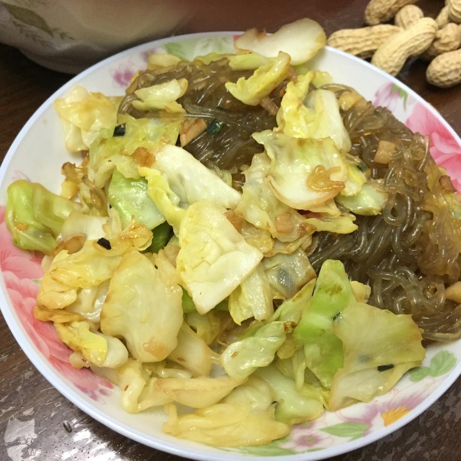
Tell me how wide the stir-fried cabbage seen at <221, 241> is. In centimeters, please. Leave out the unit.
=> 18.3
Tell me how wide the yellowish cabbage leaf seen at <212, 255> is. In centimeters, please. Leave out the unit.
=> 3.5
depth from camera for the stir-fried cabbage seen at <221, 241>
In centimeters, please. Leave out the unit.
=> 27.7
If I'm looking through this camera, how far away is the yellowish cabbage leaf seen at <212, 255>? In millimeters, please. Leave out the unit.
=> 275
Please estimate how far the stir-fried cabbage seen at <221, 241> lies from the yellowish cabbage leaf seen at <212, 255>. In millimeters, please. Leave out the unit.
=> 7
